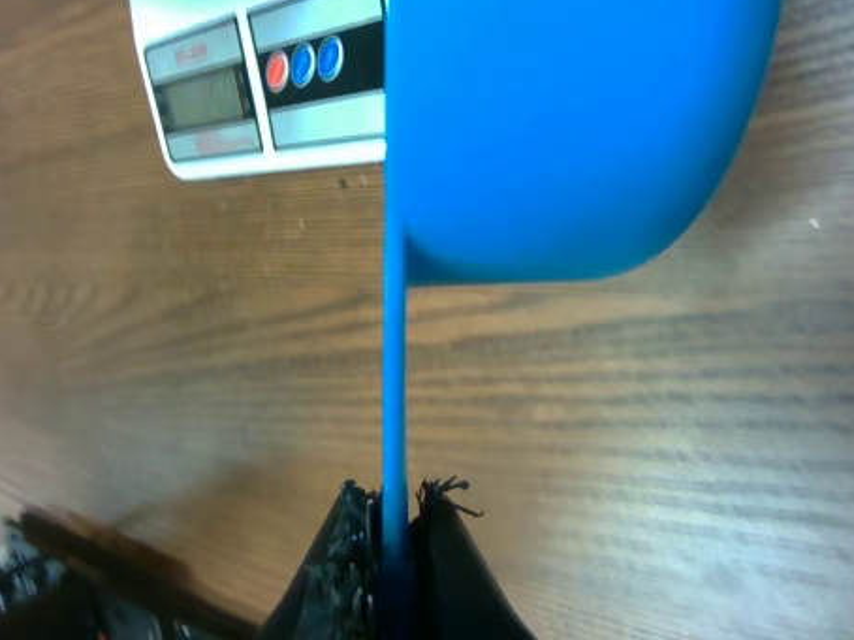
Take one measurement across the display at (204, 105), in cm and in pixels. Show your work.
Real span ≈ 2.1 cm
Opposite edges: (197, 78), (209, 125)
Span in the image = √((209 - 197)² + (125 - 78)²) = 49 px
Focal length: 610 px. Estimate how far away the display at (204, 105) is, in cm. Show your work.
Distance from the camera = focal length · real span / span in the image = 610 · 2.1 / 49 = 26.1 cm
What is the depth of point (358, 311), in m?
0.267
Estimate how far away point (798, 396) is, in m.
0.178
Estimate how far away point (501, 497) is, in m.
0.243
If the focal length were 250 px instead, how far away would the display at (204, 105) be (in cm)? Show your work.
Distance from the camera = focal length · real span / span in the image = 250 · 2.1 / 49 = 10.7 cm
